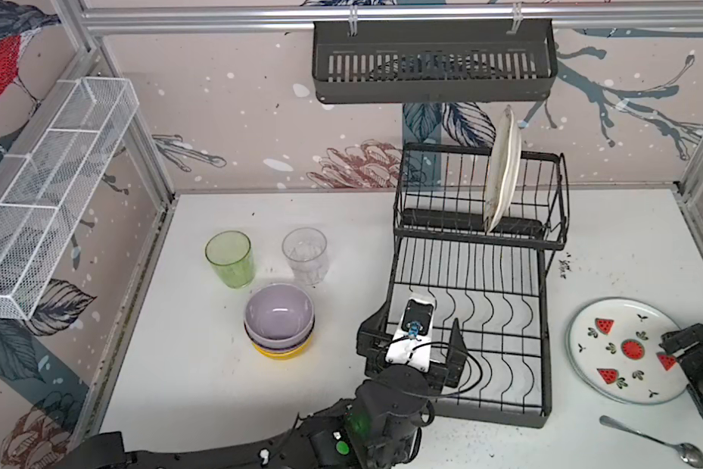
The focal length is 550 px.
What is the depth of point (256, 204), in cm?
123.0
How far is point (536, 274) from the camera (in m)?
1.051
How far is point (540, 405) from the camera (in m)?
0.891
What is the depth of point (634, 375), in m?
0.927
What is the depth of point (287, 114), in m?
1.122
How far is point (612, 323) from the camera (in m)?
0.992
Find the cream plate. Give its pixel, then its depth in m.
(503, 178), 0.766 m
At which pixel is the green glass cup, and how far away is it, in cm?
(229, 252), 102.7 cm
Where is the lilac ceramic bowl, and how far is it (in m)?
(281, 317), 0.952 m
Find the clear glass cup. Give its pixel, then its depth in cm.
(305, 248), 108.5 cm
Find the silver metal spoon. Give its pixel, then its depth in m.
(692, 454), 0.867 m
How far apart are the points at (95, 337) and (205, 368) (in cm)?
23.3
